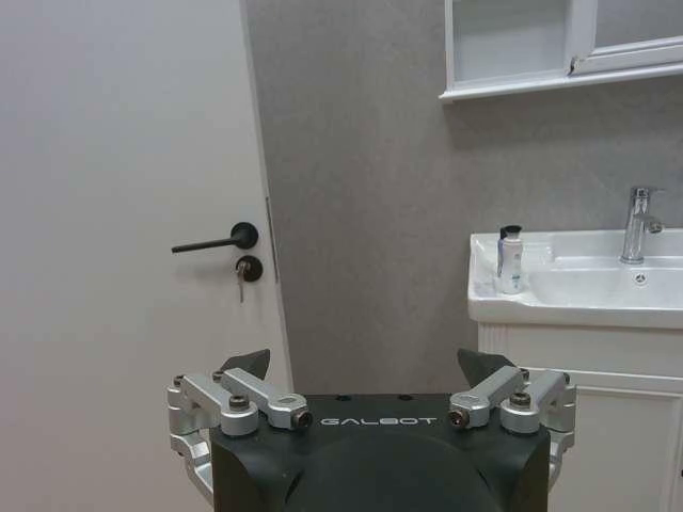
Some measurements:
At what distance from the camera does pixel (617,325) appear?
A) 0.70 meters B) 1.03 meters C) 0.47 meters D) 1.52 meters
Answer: A)
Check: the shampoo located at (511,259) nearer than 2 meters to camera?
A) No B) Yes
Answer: B)
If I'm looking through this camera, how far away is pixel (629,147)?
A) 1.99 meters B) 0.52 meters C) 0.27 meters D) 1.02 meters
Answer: D)
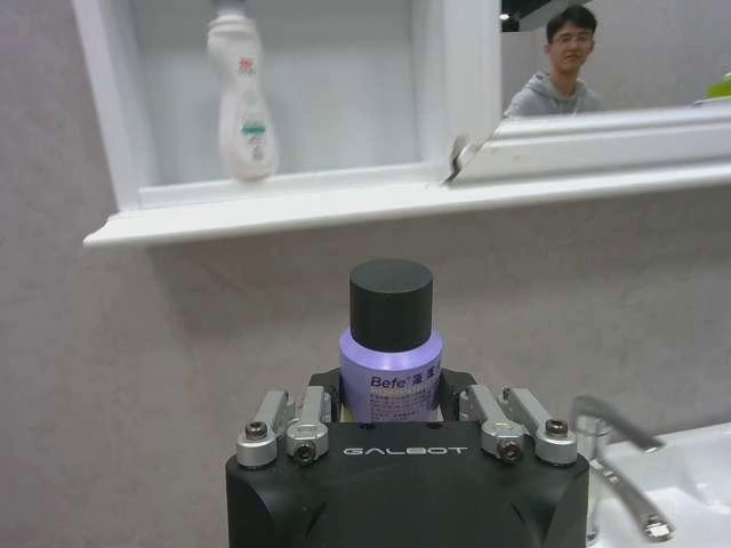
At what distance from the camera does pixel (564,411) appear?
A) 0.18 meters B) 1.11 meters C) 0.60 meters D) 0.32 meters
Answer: C)
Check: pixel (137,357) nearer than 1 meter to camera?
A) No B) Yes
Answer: B)
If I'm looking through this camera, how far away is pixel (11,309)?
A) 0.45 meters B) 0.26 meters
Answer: A)
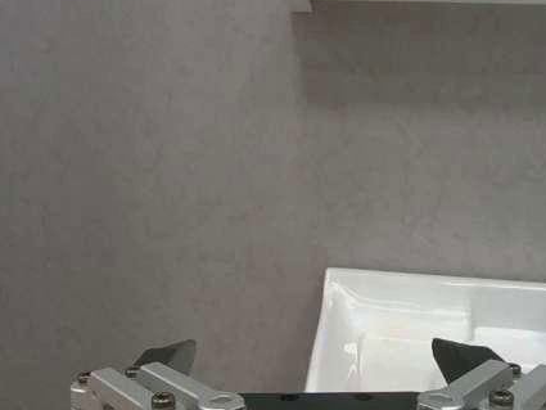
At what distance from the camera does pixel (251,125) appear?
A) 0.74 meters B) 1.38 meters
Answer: A)
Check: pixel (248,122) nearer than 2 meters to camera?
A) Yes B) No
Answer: A)
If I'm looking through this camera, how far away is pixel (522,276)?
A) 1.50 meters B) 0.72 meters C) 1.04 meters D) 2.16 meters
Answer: B)
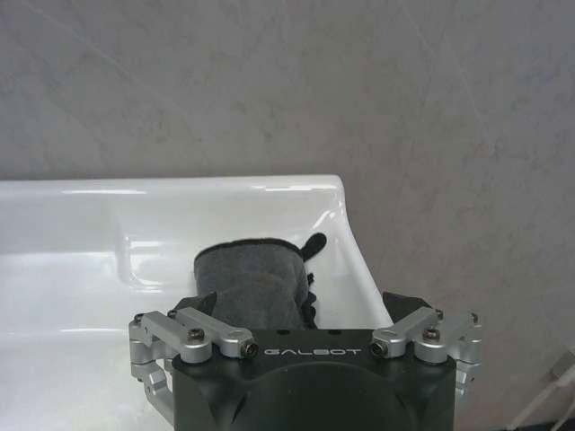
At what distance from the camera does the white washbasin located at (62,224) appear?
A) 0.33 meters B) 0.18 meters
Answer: A)
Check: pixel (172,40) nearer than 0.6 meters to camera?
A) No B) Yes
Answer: B)
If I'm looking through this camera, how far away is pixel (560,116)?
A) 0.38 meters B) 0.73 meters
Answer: A)
